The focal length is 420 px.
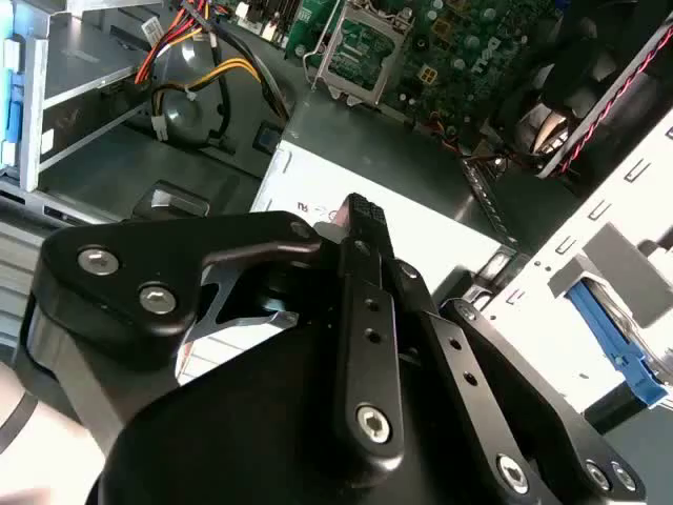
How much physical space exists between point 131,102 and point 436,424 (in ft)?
1.01

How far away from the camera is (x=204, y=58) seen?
0.32 meters

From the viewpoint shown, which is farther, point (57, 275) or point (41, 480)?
point (41, 480)

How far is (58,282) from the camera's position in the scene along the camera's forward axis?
0.07 m

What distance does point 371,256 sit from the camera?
0.12 metres

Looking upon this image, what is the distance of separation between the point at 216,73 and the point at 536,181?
211 millimetres

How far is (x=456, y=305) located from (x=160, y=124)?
0.982ft

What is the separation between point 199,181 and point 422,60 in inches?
7.45

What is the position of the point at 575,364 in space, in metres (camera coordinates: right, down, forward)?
(0.289, 0.137, 0.495)

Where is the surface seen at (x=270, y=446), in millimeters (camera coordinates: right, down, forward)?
(-9, 29, 61)

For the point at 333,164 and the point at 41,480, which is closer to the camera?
the point at 333,164

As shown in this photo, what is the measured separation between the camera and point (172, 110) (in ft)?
1.10

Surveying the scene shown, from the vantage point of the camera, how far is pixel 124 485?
0.05 m

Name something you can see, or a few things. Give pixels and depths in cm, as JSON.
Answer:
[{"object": "blue plastic rail", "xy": [609, 329], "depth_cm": 32.9}]

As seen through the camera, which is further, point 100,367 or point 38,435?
point 38,435

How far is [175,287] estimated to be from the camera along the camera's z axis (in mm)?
76

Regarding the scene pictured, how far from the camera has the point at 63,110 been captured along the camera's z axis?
8.57 inches

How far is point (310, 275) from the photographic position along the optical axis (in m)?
0.11
